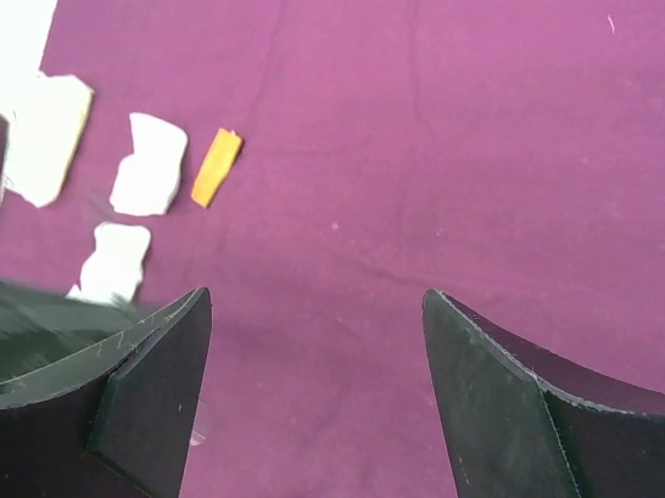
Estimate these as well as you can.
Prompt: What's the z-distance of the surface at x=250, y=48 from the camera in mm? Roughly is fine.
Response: 353

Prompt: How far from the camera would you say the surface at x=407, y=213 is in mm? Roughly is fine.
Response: 278

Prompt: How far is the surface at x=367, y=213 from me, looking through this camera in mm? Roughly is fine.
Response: 290

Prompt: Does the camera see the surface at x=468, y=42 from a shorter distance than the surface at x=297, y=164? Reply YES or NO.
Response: YES

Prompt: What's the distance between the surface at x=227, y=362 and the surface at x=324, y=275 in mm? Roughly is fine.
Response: 92

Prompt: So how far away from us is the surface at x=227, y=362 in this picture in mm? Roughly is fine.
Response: 321

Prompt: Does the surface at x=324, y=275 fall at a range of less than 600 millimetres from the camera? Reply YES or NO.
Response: YES

